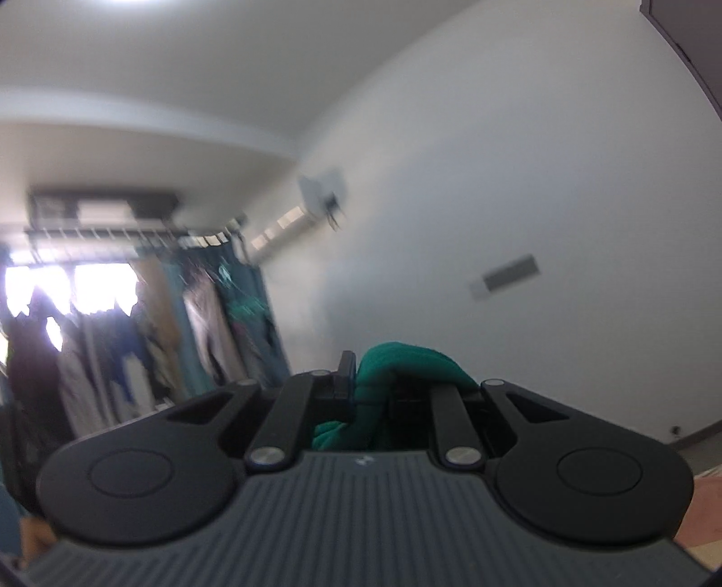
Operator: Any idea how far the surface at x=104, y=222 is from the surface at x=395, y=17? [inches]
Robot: approx. 75.5 in
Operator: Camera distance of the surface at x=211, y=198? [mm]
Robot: approx. 1977 mm
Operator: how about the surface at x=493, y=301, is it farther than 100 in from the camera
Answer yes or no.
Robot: no
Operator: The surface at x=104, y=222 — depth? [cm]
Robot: approx. 142.6 cm
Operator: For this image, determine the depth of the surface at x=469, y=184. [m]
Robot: approx. 1.495 m
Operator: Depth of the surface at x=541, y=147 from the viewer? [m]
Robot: approx. 1.274 m
